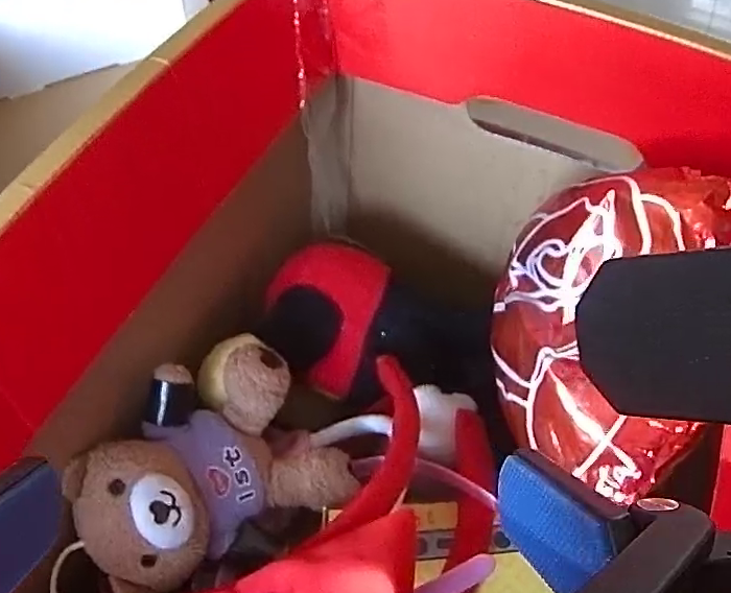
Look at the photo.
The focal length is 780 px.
- the depth at pixel (234,439)?
- It's roughly 31.4 centimetres from the lens.
- Guess how far pixel (162,257) is from the lens.
- Its depth is about 29.1 centimetres.
- Distance of pixel (525,112) from the lens?
- It's roughly 34.8 centimetres from the lens.
